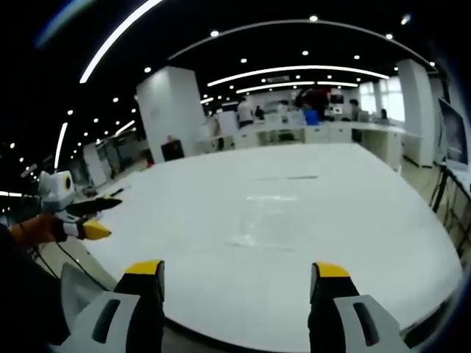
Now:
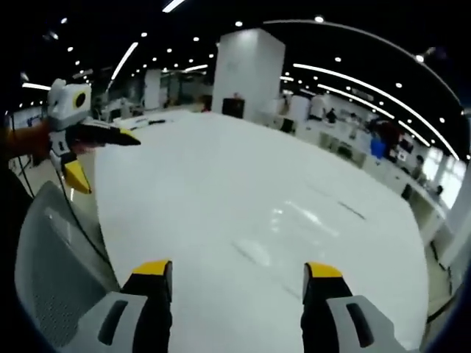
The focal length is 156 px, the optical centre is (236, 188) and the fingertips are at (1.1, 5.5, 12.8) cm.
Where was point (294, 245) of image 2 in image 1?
[271, 221]
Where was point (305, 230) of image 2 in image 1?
[275, 209]
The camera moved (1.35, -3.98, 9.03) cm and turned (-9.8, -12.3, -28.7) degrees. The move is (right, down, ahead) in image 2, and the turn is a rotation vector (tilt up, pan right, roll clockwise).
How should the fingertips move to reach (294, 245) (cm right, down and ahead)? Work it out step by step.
Match in image 1: (271, 221)
Lens distortion: too large to triangulate
Depth ~ 28.8 cm
Right of the camera ~ 12.0 cm
Down from the camera ~ 11.7 cm
From the fingertips = (right, down, depth) - fingertips = (12.0, 11.7, 28.8) - (1.1, 5.5, 12.8) = (10.9, 6.2, 16.0) cm
Is that point where the fingertips would close? no
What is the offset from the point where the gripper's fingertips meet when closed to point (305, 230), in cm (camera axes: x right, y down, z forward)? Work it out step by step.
Match in image 1: (275, 209)
Lens distortion: too large to triangulate
Depth ~ 32.5 cm
Right of the camera ~ 15.8 cm
Down from the camera ~ 9.8 cm
From the fingertips = (right, down, depth) - fingertips = (15.8, 9.8, 32.5) - (1.1, 5.5, 12.8) = (14.7, 4.3, 19.7) cm
Is that point where the fingertips would close? no
